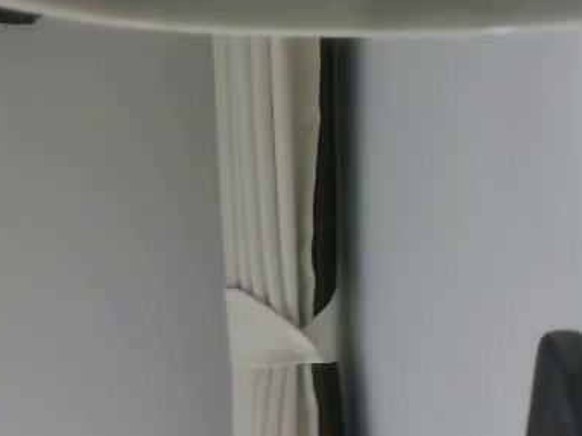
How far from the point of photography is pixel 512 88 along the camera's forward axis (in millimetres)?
725

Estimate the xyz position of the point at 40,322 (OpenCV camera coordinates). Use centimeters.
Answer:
(-42.2, 17.7, 157.6)

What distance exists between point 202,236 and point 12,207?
1.050 ft

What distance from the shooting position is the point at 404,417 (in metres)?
1.109

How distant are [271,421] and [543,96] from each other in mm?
812

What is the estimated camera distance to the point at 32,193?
1.560m

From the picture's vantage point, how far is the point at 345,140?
1207mm

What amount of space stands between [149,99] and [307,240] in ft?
1.601

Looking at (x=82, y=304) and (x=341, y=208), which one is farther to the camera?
(x=82, y=304)

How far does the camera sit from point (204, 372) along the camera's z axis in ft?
5.234

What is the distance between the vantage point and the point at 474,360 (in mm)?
874

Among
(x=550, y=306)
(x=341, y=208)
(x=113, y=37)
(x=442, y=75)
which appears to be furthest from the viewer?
(x=113, y=37)

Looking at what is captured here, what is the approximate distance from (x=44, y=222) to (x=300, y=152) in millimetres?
595

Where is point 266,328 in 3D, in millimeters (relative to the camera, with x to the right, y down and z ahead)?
(-34, 157, 1320)

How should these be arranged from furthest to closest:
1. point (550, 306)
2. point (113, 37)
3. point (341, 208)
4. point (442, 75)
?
point (113, 37) > point (341, 208) > point (442, 75) > point (550, 306)

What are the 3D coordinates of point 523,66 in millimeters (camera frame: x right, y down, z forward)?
(176, -115, 706)

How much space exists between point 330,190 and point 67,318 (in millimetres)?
597

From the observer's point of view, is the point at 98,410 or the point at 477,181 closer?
the point at 477,181

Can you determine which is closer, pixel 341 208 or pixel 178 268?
pixel 341 208

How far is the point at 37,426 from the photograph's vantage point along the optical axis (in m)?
1.586

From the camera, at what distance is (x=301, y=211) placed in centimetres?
119.6

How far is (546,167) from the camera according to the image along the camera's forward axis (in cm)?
69.1

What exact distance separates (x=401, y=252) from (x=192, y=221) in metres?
0.610
